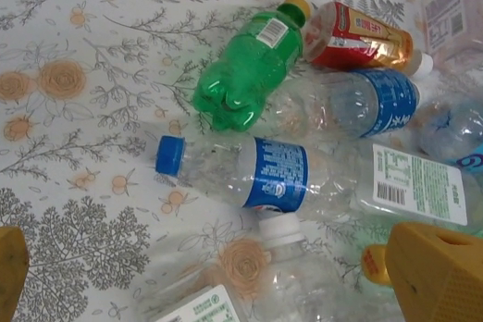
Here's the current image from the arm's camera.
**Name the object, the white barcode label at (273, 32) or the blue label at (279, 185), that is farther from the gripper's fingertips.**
The white barcode label

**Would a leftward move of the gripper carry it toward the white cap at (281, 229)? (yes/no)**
No

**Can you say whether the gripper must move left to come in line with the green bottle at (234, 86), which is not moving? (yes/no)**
No

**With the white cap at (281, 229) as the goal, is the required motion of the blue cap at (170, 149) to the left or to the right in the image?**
Right

